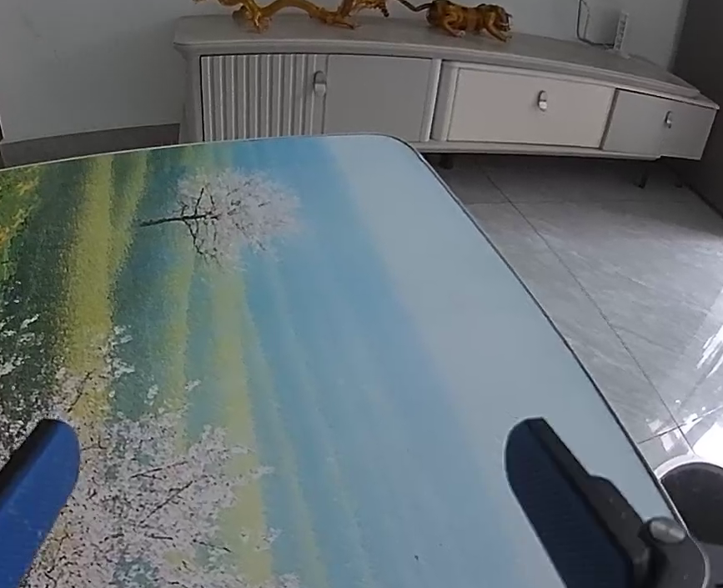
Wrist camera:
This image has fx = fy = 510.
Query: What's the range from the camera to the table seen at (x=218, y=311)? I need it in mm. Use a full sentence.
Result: The depth of the table seen at (x=218, y=311) is 294 millimetres.
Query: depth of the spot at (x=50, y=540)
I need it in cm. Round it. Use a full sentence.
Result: Relative to the camera, the spot at (x=50, y=540) sits at a depth of 17 centimetres.
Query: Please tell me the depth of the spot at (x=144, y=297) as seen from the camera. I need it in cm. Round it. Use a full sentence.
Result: The spot at (x=144, y=297) has a depth from the camera of 29 centimetres.
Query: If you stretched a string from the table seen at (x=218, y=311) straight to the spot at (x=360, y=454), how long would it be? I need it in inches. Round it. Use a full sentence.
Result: Between the table seen at (x=218, y=311) and the spot at (x=360, y=454), the distance is 5 inches.
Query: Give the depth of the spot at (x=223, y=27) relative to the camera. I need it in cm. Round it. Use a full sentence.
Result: Looking through the camera, the spot at (x=223, y=27) is about 107 centimetres away.
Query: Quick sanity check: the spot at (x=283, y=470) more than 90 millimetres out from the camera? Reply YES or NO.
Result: YES
